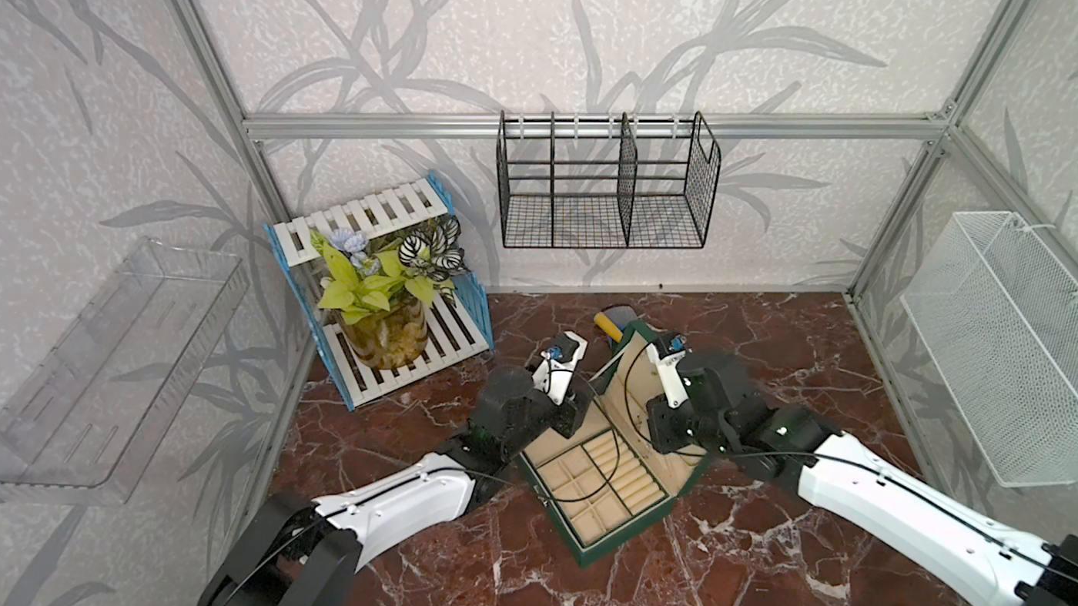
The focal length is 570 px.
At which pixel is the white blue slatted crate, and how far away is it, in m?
(459, 327), 1.142 m
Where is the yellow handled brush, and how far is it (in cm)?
(613, 319), 115.4 cm
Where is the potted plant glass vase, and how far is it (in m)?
(381, 292), 0.881 m
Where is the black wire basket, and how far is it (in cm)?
(564, 182), 108.1 cm
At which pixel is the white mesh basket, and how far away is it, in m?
(1048, 393), 0.643 m
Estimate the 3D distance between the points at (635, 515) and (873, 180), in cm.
77.5
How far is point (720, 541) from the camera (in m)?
0.887
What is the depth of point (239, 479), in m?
0.987
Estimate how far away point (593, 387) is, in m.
0.776
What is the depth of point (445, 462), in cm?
62.4
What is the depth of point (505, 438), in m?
0.692
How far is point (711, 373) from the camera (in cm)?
58.9
